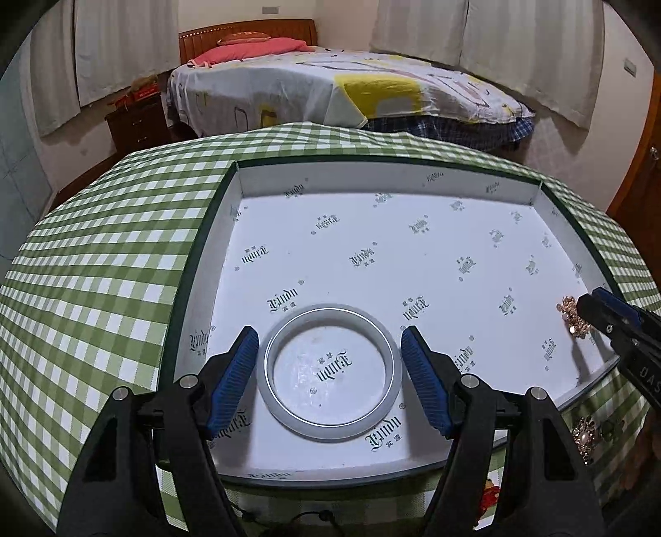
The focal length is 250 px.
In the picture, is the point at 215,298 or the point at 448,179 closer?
the point at 215,298

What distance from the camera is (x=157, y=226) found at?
0.618 ft

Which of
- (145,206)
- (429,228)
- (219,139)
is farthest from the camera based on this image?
(219,139)

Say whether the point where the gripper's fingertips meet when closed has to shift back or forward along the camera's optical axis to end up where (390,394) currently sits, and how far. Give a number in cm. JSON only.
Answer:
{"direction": "back", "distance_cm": 2.2}

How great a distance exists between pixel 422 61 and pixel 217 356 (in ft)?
6.178

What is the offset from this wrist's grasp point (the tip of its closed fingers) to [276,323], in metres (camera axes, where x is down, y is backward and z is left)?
(-0.004, -0.004, 0.029)

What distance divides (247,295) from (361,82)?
40.4cm

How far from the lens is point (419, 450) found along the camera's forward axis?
9.1 cm

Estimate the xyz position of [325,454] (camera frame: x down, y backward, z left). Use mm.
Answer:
(84, -91, 2)

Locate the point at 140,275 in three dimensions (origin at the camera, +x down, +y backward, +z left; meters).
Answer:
(0.006, -0.153, 0.143)

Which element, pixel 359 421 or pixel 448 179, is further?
pixel 448 179

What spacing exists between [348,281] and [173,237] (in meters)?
0.145

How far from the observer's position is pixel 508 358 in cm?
12.0

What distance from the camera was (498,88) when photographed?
0.955 m

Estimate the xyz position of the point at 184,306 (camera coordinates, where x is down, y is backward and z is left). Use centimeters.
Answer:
(1.9, -10.7, 7.0)

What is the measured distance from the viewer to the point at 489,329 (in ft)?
0.437

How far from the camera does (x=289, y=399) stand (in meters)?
0.108

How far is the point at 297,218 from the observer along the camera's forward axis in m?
0.190

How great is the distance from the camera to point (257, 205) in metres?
0.201

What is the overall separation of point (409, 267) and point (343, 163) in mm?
101

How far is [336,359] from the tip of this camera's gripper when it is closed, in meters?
0.015

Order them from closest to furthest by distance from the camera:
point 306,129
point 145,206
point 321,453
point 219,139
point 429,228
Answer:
1. point 321,453
2. point 429,228
3. point 145,206
4. point 219,139
5. point 306,129

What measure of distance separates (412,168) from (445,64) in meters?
1.679

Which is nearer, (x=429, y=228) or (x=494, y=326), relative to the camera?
(x=494, y=326)

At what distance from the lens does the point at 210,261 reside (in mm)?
141

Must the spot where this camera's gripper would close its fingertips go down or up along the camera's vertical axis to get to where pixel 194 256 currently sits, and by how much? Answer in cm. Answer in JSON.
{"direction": "up", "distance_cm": 4.0}
